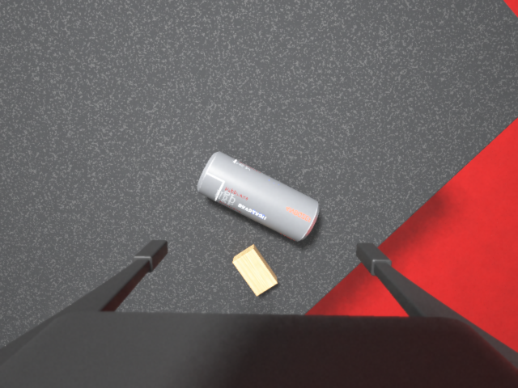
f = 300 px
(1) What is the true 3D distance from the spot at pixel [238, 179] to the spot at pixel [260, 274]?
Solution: 125 mm
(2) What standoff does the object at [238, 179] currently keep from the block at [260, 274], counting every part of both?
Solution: 34 mm
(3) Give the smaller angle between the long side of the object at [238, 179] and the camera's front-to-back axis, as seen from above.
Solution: 63 deg
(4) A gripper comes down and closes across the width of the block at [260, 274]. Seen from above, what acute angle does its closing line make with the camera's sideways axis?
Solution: 34 deg
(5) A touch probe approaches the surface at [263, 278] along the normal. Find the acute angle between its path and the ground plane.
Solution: 90 deg
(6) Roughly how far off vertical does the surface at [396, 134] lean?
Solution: 90 deg
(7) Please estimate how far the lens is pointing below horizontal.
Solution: 82 deg
